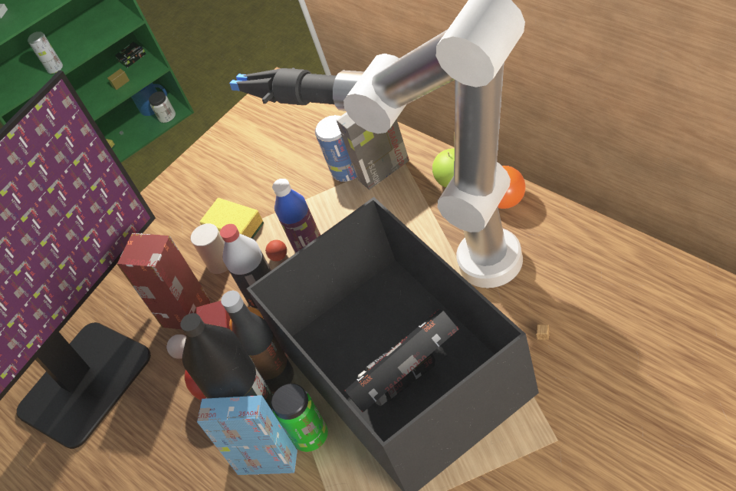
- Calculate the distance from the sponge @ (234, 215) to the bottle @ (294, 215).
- Around 0.20 m
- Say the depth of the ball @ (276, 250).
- Around 1.83 m
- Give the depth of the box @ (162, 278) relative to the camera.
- Around 1.68 m
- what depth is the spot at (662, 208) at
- Around 1.86 m
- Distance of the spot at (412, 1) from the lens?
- Around 1.93 m
